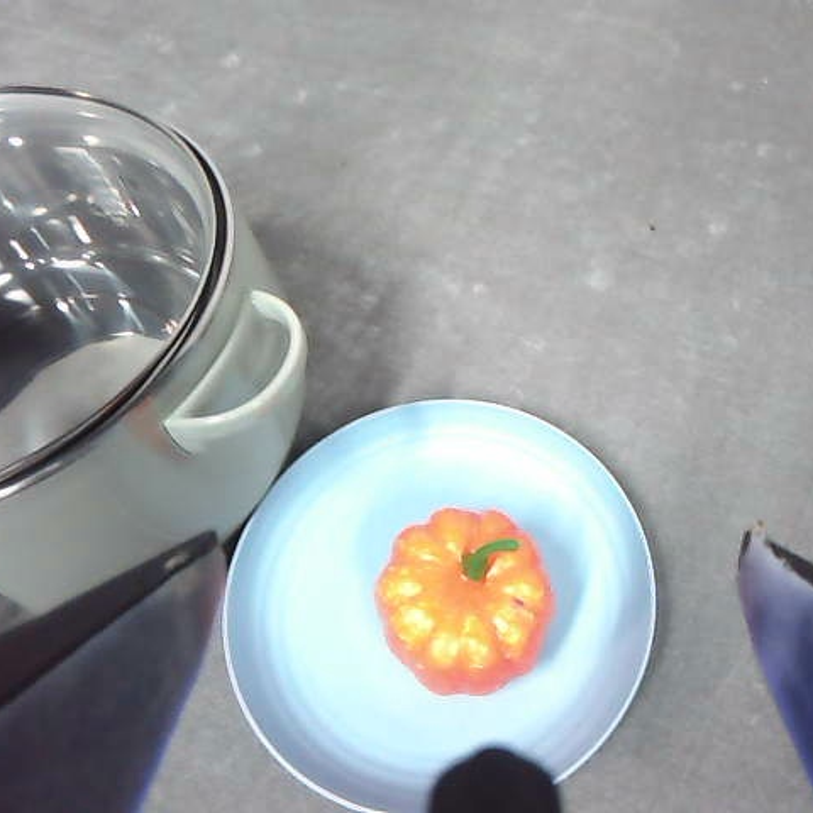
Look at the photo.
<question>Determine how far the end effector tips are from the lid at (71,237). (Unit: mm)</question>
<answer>around 380 millimetres</answer>
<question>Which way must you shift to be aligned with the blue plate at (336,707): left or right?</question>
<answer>left</answer>
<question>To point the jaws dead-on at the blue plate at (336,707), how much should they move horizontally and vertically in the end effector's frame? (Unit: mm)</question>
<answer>left by 67 millimetres; down by 184 millimetres</answer>
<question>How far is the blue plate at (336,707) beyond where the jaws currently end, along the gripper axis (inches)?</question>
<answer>around 6.4 inches</answer>
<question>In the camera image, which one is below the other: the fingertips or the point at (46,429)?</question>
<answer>the fingertips</answer>
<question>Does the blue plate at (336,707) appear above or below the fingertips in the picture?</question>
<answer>below</answer>
